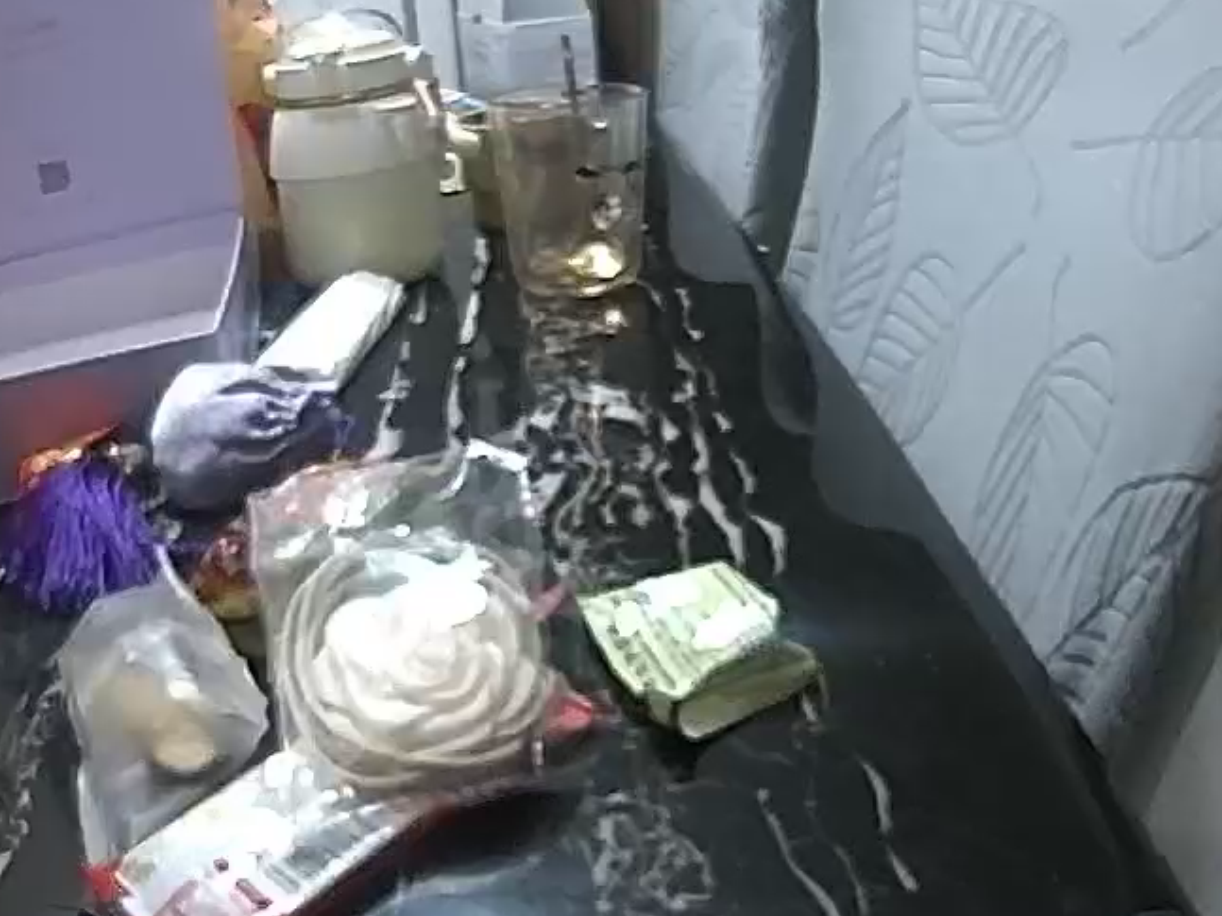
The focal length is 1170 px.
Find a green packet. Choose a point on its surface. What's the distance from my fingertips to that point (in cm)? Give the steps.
Where the fingertips would meet: at (621, 895), depth ≈ 12.9 cm
Green packet: at (694, 643), depth ≈ 33.3 cm
Ahead = object depth − fingertip depth = 33.3 − 12.9 = 20.4 cm
Right of the fingertips ≈ 2.3 cm
Down from the fingertips ≈ -1.7 cm
Straight-line distance = √(ahead² + right² + down²) = √(20.4² + 2.3² + (-1.7)²) = 20.6 cm
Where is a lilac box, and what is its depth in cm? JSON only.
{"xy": [44, 72], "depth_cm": 57.3}
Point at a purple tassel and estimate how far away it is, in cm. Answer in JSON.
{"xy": [85, 541], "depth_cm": 40.0}
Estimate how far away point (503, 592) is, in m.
0.326
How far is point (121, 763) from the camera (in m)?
0.308
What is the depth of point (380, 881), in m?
0.280
